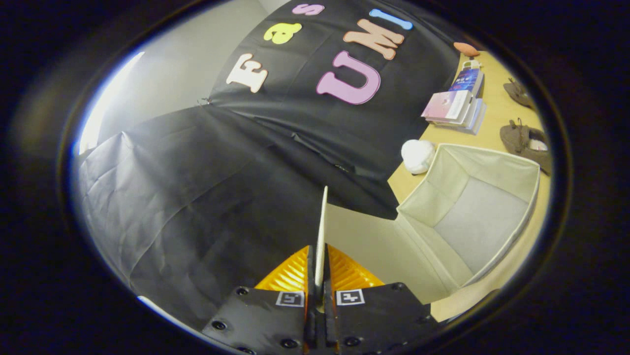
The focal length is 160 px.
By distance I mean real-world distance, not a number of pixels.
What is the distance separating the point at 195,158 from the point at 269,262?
0.51 metres

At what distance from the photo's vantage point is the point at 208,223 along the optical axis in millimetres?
362

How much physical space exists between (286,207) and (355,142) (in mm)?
590

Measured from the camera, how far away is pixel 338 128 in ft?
2.79

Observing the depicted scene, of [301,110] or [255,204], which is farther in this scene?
[301,110]

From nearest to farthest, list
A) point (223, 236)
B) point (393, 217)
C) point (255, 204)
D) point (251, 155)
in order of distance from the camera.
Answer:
point (223, 236) < point (255, 204) < point (251, 155) < point (393, 217)

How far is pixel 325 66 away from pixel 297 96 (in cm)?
26.3

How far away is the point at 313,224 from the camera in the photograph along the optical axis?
0.52 metres

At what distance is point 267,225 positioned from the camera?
1.471 ft

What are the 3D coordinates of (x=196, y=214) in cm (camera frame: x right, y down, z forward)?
(-35.0, 10.1, 35.9)

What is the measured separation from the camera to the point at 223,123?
736 millimetres

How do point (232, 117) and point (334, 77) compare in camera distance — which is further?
point (232, 117)

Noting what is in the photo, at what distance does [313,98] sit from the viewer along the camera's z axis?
0.78m

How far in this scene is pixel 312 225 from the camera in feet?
1.70

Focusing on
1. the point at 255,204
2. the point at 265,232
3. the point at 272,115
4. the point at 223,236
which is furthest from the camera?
the point at 272,115

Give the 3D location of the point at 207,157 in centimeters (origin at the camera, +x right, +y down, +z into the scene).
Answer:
(-43.8, -11.9, 52.4)

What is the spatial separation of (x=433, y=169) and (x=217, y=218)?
1.865ft

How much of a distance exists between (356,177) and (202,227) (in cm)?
74.7

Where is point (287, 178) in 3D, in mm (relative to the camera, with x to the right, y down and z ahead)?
(-125, -26, 635)

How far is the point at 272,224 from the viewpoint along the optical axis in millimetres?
460

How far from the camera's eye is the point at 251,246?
14.83 inches

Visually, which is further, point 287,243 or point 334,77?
point 334,77

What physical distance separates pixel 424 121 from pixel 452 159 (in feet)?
2.06
